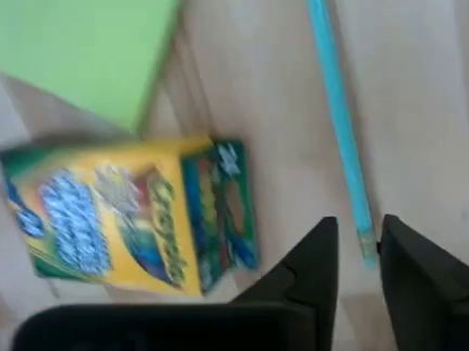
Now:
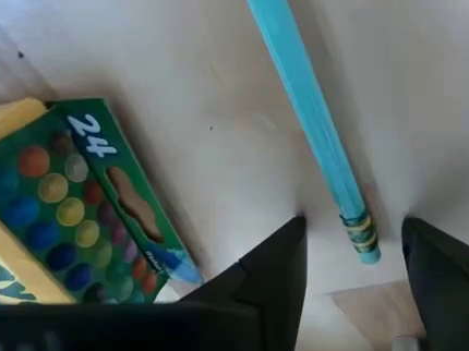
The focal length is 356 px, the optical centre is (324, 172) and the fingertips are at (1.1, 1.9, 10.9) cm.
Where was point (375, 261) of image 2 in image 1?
[374, 270]
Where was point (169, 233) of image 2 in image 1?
[249, 229]
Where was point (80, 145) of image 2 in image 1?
[221, 166]
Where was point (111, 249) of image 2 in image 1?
[216, 230]
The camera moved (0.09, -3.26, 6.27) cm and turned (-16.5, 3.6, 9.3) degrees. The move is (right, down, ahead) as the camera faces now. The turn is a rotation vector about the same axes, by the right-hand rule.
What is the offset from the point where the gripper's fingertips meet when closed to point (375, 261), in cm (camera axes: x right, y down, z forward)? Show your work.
In image 1: (374, 270)
Lens distortion: small
Corrected for the turn = (374, 270) rotated by (16.5, -3.6, -9.3) degrees = (356, 158)
Disparity in y = 158 - 261 = -103 px
Pixels from centre = 158 - 172 = -14 px
Depth = (focal length · move down - pixels from centre · move ahead) / disparity = (356 · (-3.26) - (-14) · 6.27) / (-103) = (-1160.56 - (-87.78)) / (-103) = -1072.78 / (-103) = 10.4 cm
Right of the camera = (x - centre x) · depth / focal length = (375 - 324) · 10.4 / 356 = 1.5 cm
Down from the camera = (y - centre y) · depth / focal length = (261 - 172) · 10.4 / 356 = 2.6 cm
Offset = (right, down, depth) - fingertips = (1.5, 2.6, 10.4) - (1.1, 1.9, 10.9) = (0.4, 0.7, -0.5) cm
Is that point where the fingertips would close? yes
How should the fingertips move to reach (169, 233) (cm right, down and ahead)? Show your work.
In image 1: (249, 229)
Lens distortion: small
Corrected for the turn = (249, 229) rotated by (16.5, -3.6, -9.3) degrees = (228, 140)
Disparity in y = 140 - 233 = -93 px
Pixels from centre = 140 - 172 = -32 px
Depth = (focal length · move down - pixels from centre · move ahead) / disparity = (356 · (-3.26) - (-32) · 6.27) / (-93) = (-1160.56 - (-200.64)) / (-93) = -959.92 / (-93) = 10.3 cm
Right of the camera = (x - centre x) · depth / focal length = (169 - 324) · 10.3 / 356 = -4.5 cm
Down from the camera = (y - centre y) · depth / focal length = (233 - 172) · 10.3 / 356 = 1.8 cm
Offset = (right, down, depth) - fingertips = (-4.5, 1.8, 10.3) - (1.1, 1.9, 10.9) = (-5.6, -0.1, -0.6) cm
Is that point where the fingertips would close? no
